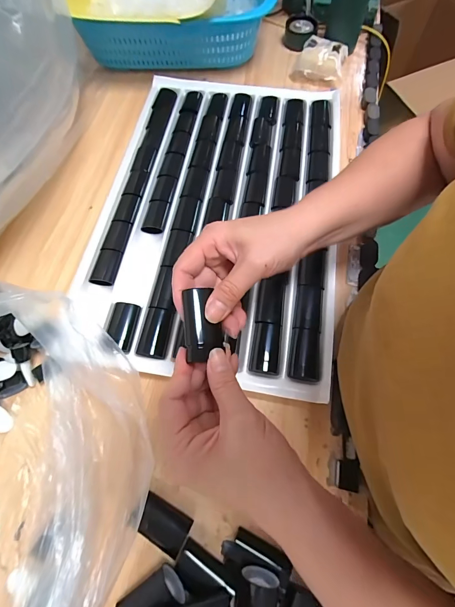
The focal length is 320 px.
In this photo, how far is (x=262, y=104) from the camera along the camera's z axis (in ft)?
1.726

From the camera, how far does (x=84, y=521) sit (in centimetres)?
31.9

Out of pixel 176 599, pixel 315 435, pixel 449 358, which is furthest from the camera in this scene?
pixel 315 435

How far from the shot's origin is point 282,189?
0.489 meters

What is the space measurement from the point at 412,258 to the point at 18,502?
1.446ft

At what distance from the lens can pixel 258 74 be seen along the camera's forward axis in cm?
59.7

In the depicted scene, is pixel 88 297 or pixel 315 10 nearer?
pixel 88 297

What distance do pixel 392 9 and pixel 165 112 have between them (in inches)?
45.79

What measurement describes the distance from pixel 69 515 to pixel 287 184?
0.475m

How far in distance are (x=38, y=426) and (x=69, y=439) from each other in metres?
0.060

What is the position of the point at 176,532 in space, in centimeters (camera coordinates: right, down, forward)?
(-4.9, 22.2, 34.6)

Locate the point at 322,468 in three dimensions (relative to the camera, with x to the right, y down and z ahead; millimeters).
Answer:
(103, 173, 367)

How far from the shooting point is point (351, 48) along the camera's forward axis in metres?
0.570

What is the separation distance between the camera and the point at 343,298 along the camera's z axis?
1.407 ft

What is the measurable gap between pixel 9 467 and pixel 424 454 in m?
0.401

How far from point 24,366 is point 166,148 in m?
0.364

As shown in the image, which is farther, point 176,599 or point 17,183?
point 17,183

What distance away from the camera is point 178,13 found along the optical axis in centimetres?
54.9

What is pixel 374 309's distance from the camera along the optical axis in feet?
0.762

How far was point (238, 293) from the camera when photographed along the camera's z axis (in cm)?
26.4

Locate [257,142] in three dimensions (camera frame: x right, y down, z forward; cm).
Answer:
(4.9, -26.2, 49.3)

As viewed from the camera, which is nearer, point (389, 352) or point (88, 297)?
point (389, 352)

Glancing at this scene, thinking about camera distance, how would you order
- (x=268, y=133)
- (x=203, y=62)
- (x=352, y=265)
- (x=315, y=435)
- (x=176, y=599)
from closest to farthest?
(x=176, y=599) < (x=315, y=435) < (x=352, y=265) < (x=268, y=133) < (x=203, y=62)
